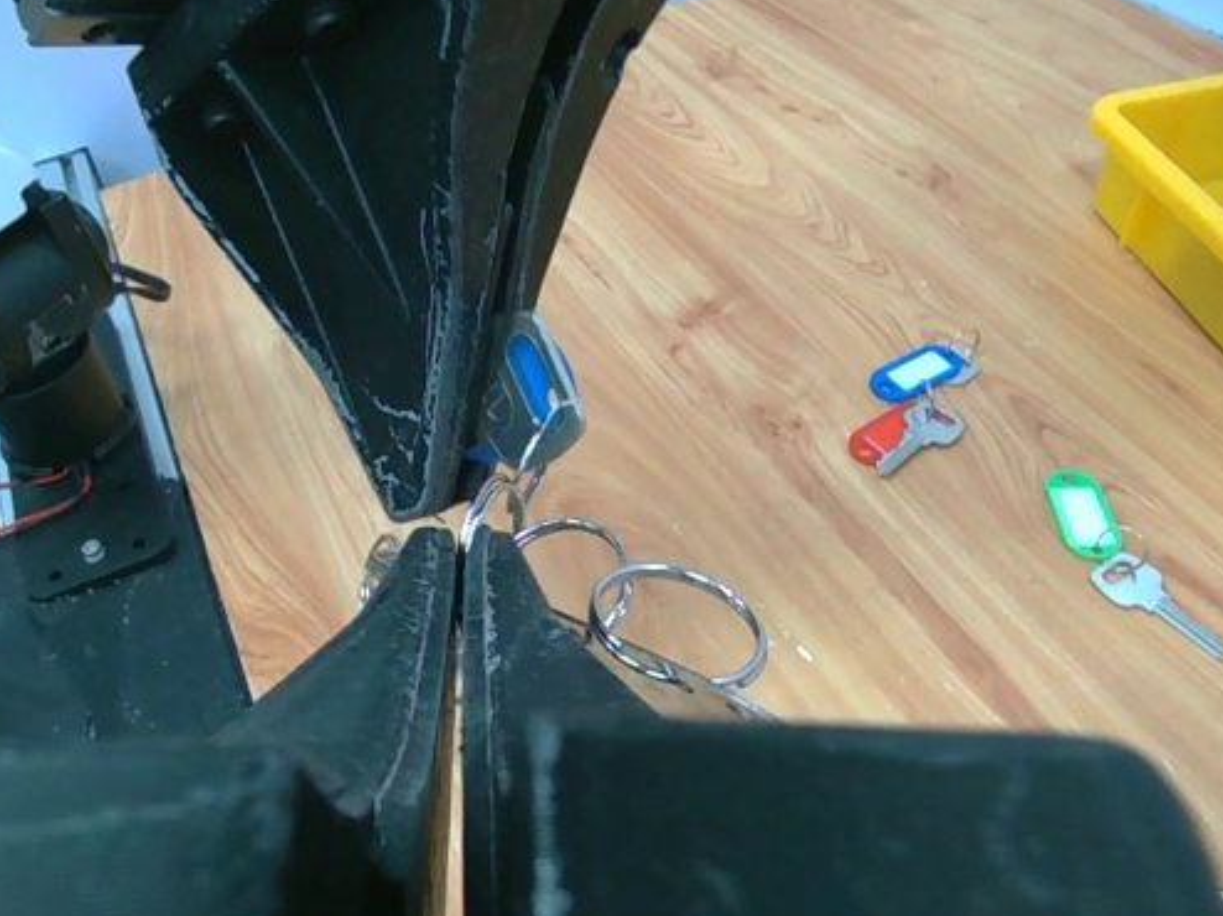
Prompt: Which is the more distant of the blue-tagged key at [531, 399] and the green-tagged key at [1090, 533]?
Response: The green-tagged key lies farther out.

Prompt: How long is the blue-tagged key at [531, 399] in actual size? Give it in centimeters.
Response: Roughly 2.2 cm.

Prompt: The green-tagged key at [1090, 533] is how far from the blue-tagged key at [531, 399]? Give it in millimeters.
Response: Roughly 377 mm in a straight line.

